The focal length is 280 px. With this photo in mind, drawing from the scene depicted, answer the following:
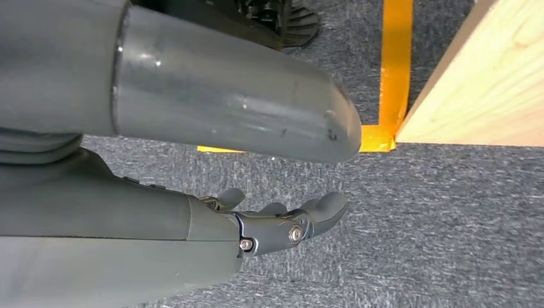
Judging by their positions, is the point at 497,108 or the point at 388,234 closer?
the point at 497,108

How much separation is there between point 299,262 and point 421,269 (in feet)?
0.889

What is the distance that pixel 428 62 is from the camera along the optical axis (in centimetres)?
61.2

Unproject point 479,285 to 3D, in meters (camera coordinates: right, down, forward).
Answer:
(0.426, 0.261, 0.559)

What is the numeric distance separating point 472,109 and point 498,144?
343 mm

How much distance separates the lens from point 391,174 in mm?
625

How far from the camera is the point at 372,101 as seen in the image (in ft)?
2.123

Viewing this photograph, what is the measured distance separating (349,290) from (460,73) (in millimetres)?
576

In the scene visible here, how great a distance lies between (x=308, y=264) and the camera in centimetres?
67.6

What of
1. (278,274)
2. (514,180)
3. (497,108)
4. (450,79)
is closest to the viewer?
(450,79)

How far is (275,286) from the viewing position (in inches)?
27.49

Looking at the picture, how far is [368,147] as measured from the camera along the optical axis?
2.108ft

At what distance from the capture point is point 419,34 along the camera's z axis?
2.036 feet

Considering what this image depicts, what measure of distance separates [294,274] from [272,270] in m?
0.056

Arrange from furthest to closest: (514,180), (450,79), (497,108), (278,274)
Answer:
1. (278,274)
2. (514,180)
3. (497,108)
4. (450,79)

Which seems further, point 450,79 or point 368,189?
point 368,189

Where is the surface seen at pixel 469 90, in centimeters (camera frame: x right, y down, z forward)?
(17.5, -5.9, 24.1)

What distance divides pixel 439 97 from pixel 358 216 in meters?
0.429

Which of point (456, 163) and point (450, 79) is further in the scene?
point (456, 163)

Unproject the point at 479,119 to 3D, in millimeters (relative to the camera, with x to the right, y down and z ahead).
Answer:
(262, -48, 343)

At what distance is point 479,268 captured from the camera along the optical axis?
0.560m

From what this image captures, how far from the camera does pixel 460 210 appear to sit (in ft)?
1.891

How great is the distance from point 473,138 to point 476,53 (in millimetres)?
405
